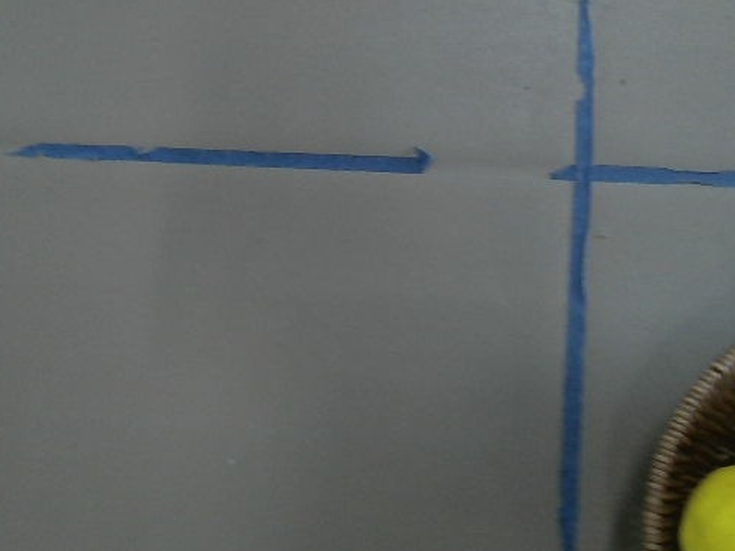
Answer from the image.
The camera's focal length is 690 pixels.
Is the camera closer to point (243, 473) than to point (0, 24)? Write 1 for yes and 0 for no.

1

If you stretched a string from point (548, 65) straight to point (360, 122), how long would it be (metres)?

0.118 meters

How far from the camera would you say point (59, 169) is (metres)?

0.431 meters

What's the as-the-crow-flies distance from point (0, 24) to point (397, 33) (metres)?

0.268 meters

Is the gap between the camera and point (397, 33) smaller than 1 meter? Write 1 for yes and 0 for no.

1

